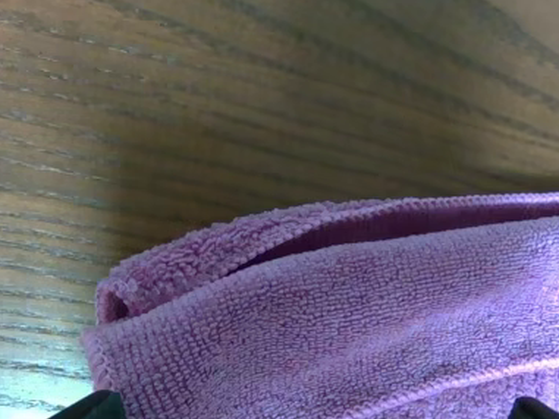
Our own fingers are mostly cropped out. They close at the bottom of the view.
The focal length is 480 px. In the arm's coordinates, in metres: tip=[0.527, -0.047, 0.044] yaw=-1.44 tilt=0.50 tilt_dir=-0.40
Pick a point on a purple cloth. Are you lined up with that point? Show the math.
Purple cloth: at (323, 342)
Going straight down, the gripper lands at: (279, 379)
Error right in the image ≈ 0.011 m
Error up in the image ≈ 0.009 m
Image right, in the arm's axes = (cos(yaw), sin(yaw)) = (cos(-1.44), sin(-1.44)) = (0.130, -0.991)
Image up, in the arm's axes = (-sin(yaw), cos(yaw)) = (0.991, 0.130)
Move = error right · image right + error up · image up = 0.011 · (0.130, -0.991) + 0.009 · (0.991, 0.130) = (0.010, -0.010) m
Target = tip + move = (0.527, -0.047) + (0.010, -0.010) = (0.537, -0.057) m
Distance to move = √(0.010² + (-0.010)²) = 0.014 m
Lined up (within 0.02 m)? 0.014 < 0.02, so yes
